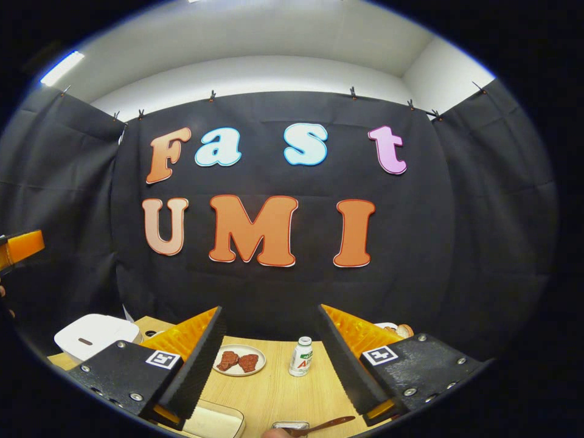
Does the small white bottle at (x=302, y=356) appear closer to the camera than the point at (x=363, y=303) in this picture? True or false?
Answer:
true
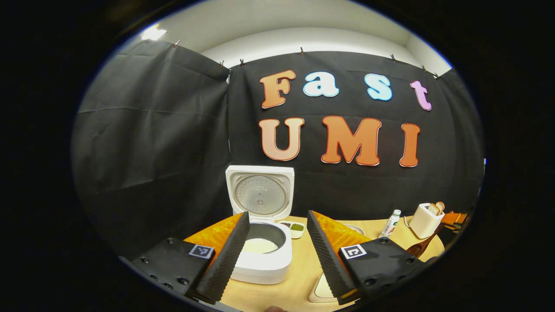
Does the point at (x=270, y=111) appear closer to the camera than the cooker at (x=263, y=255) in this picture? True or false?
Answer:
false
